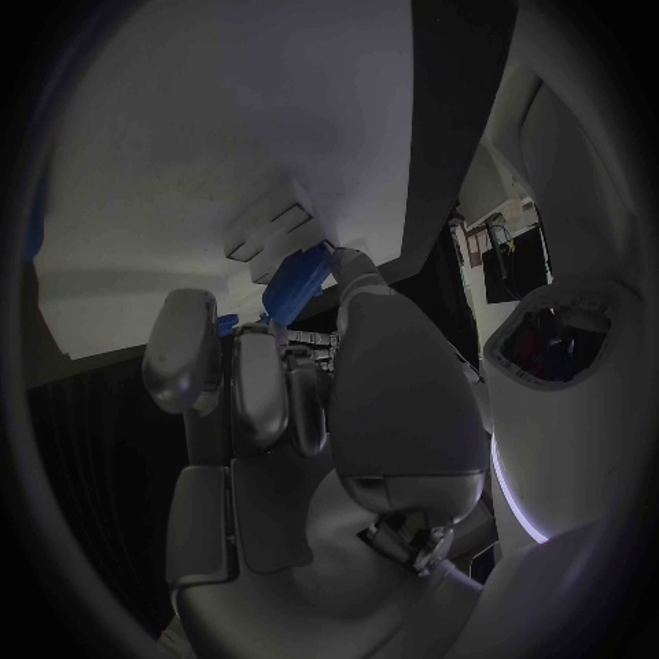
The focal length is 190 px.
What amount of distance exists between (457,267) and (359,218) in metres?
1.424

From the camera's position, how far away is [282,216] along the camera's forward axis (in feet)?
0.286

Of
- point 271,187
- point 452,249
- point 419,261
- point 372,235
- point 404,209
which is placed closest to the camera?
point 271,187

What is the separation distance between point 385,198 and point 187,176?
0.127 meters

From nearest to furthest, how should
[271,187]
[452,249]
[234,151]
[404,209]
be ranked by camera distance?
[234,151] < [271,187] < [404,209] < [452,249]

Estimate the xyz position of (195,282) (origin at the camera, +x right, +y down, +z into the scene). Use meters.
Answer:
(-0.104, -0.030, 0.126)

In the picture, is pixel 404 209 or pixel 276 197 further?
pixel 404 209

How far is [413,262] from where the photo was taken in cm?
41.3

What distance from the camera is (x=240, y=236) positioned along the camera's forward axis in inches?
3.76

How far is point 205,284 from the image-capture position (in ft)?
0.444

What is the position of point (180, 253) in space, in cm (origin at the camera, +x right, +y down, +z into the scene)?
(-9.0, -3.8, 9.1)

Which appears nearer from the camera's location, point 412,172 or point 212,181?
point 212,181

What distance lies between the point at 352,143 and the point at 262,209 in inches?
2.10

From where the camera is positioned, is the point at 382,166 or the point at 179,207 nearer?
the point at 179,207

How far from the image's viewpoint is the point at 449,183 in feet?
0.388

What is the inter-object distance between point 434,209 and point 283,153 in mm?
172

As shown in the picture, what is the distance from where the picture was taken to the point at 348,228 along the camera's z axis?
0.500 feet

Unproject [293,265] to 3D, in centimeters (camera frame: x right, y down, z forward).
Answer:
(-2.1, -3.5, 12.3)

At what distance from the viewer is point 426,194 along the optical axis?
5.09 inches

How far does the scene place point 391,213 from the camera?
0.489ft

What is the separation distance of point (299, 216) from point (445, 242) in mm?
1493

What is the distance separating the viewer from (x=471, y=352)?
1133 mm

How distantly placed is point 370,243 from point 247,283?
142 millimetres
